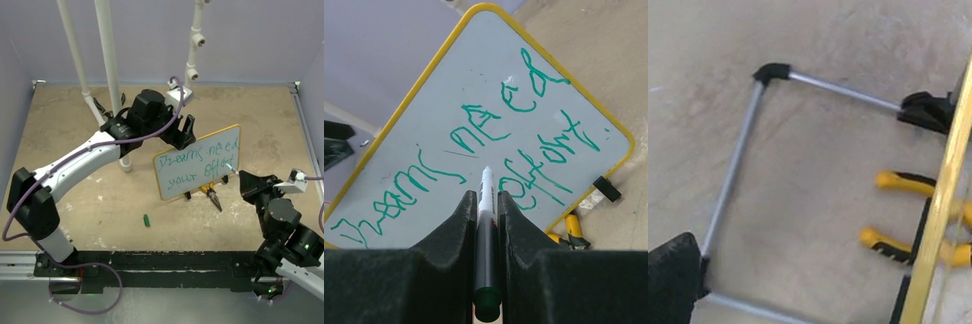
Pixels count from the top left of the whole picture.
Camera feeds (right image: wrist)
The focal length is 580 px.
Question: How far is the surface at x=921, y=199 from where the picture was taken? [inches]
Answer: Its depth is about 15 inches.

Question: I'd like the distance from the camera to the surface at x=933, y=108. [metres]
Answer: It's about 0.38 metres away.

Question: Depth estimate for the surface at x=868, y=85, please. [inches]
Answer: Roughly 16 inches from the viewpoint.

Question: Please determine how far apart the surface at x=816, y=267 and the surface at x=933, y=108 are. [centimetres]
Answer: About 13 centimetres, straight-line.

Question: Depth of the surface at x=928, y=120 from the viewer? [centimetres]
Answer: About 39 centimetres from the camera.

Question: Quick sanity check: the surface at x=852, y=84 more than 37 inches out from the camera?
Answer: No

